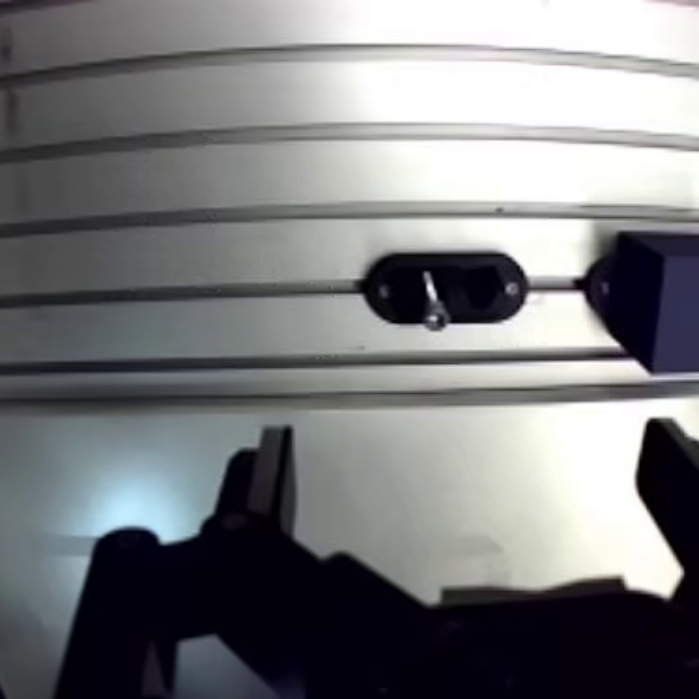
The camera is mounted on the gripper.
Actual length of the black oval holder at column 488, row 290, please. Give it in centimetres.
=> 10.9
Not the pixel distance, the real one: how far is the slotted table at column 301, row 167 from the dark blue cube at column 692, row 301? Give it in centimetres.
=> 25.2
